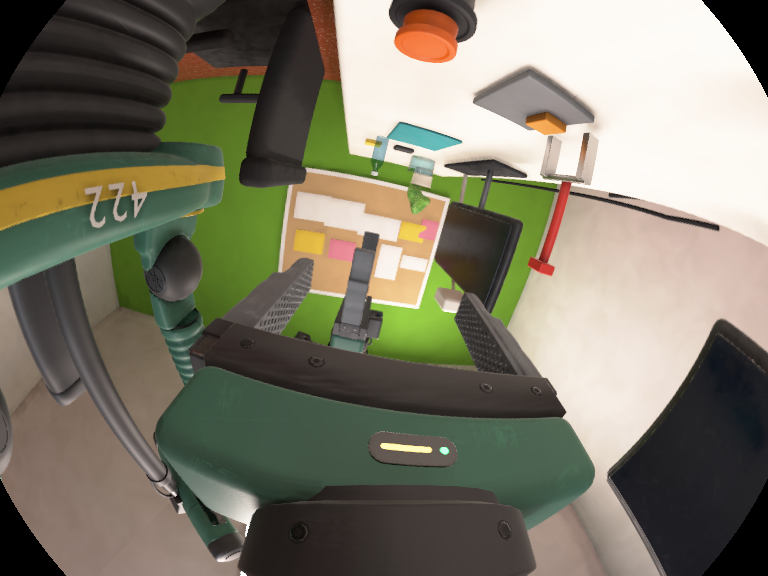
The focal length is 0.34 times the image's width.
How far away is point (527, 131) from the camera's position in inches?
17.49

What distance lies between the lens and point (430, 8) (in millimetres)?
107

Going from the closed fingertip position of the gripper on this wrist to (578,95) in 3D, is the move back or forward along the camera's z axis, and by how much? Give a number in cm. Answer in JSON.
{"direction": "forward", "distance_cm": 3.0}

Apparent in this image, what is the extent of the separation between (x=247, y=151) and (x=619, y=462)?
99.8 centimetres

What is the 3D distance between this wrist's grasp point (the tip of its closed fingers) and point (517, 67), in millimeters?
349

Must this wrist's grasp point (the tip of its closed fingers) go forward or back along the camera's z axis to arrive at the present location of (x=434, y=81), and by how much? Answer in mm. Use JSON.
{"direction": "forward", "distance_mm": 170}

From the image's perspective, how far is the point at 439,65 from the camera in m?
0.29

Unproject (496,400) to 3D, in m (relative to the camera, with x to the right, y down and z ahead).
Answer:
(0.033, 0.033, 0.065)

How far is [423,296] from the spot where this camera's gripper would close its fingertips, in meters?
2.76

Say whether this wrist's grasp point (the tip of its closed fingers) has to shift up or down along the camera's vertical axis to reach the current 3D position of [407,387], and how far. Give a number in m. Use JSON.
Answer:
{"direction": "down", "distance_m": 0.024}

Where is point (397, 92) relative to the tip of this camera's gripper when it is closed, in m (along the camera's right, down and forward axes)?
(0.027, -0.429, 0.266)

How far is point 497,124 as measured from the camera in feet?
1.56

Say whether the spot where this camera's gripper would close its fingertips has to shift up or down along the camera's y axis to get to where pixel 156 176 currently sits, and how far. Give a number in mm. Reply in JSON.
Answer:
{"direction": "up", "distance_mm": 94}

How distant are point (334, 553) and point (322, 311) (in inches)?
114.42

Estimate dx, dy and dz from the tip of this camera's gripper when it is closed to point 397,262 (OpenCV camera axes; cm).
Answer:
(13.7, -26.6, 247.7)

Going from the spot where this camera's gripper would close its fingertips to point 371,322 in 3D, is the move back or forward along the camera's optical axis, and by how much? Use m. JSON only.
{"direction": "forward", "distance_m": 0.202}

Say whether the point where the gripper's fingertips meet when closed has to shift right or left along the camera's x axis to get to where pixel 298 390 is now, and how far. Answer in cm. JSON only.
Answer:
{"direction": "left", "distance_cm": 2.3}

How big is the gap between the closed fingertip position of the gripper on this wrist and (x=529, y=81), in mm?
338

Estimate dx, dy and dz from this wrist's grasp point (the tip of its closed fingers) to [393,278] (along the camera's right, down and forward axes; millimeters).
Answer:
(98, -103, 2545)

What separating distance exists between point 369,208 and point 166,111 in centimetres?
266.7
